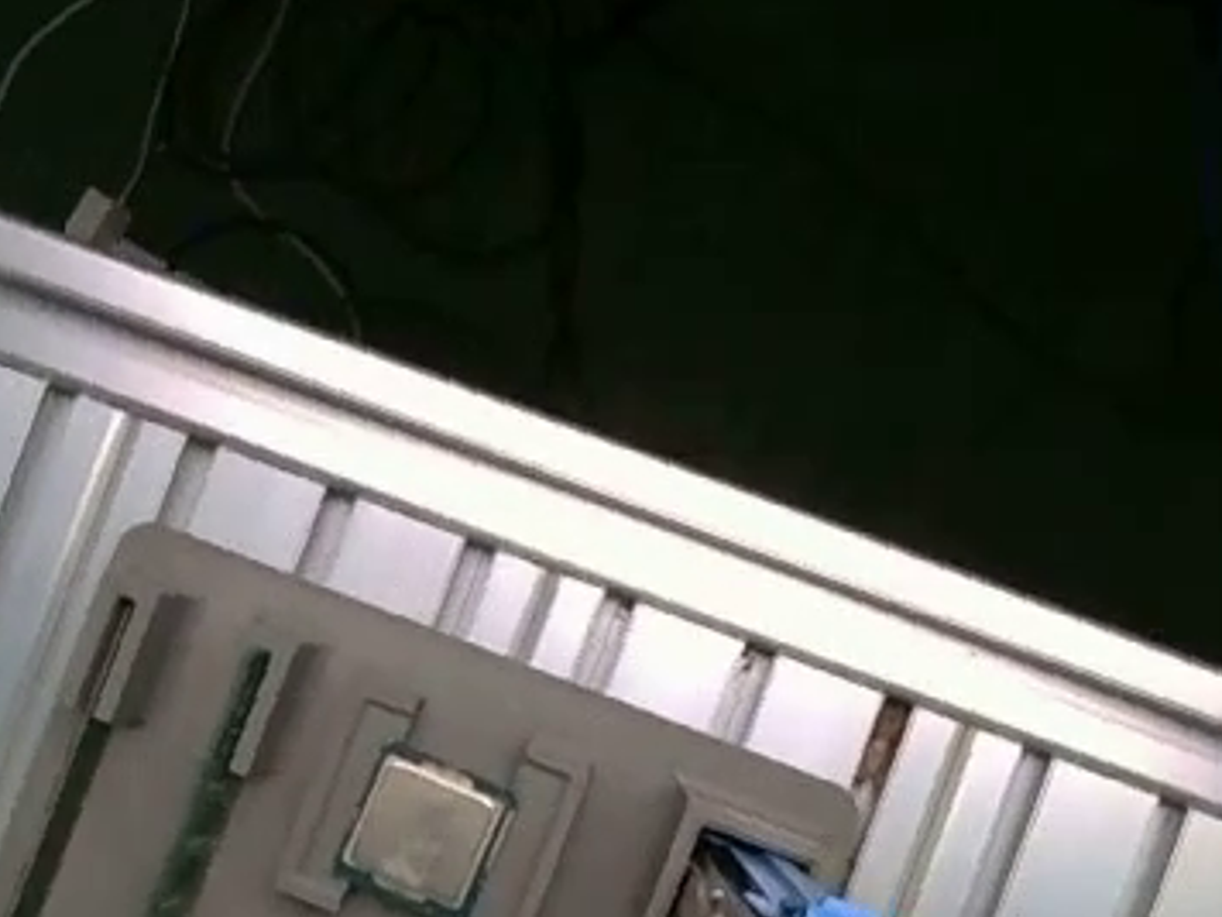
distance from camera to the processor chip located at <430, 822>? About 34.4 centimeters.
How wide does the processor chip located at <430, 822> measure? About 3.4 centimeters.
